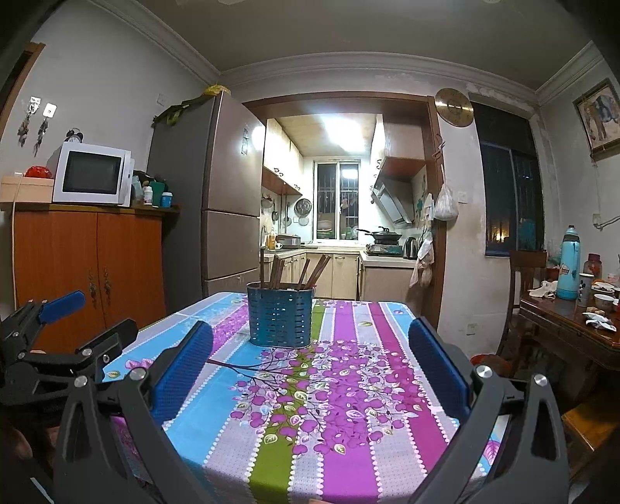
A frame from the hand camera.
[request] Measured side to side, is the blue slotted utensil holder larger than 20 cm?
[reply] no
